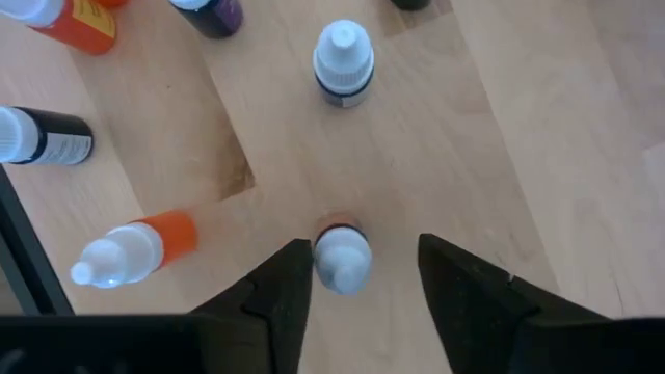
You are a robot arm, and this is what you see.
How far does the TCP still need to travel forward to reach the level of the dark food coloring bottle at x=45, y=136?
0.014 metres from the fingertips.

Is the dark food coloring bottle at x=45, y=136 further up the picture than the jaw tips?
Yes.

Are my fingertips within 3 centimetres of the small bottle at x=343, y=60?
no

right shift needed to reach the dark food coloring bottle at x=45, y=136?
no

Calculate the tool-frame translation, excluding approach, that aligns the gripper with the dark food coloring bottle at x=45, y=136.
It's 0.107 metres to the left and 0.034 metres up.

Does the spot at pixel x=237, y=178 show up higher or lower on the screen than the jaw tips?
In the picture, the spot at pixel x=237, y=178 appears higher than the jaw tips.

